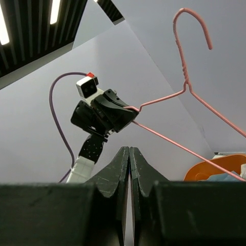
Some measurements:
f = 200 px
Between the point at (33, 31) and the point at (15, 112), the lens is nearest to the point at (15, 112).
The distance separating the point at (33, 31) and the point at (58, 24) is roughly 40 centimeters.
Between the point at (174, 176) and the point at (76, 148), the distance is 57 centimeters.
distance from the point at (130, 140) to the point at (242, 141) is roughly 57 centimeters
The camera is separated from the point at (76, 148) by 94 centimeters.
From the viewpoint of this photo, the point at (242, 141) is 101 centimeters away.
